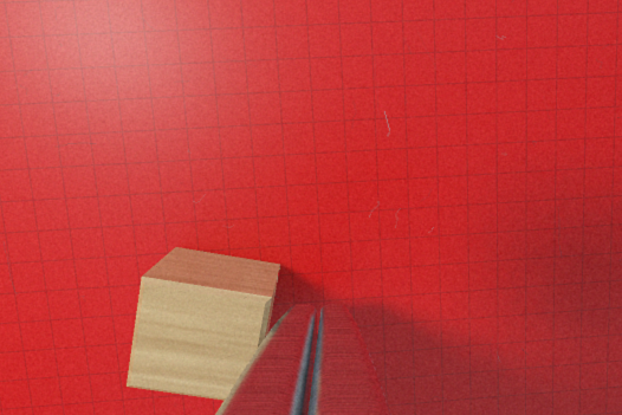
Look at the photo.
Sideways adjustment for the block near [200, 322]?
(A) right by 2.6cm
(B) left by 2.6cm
(B)
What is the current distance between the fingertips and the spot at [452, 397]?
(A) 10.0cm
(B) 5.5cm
(B)
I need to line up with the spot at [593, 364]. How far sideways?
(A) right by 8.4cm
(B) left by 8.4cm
(A)
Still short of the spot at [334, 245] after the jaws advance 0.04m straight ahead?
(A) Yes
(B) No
(B)
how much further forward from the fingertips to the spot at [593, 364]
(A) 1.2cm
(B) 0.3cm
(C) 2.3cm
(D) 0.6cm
(C)
